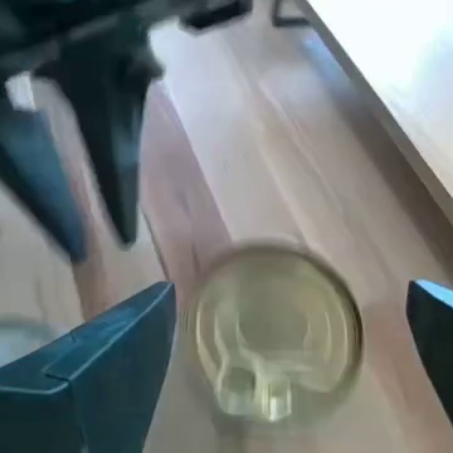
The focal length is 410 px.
State the up/down offset of the gold tin @ (272, 332) from the gripper's pointing line in the gripper's frame. (in inches)
Answer: down by 2.4
What's the range from the camera to the gold tin @ (272, 332) (inches)?
Answer: 7.7
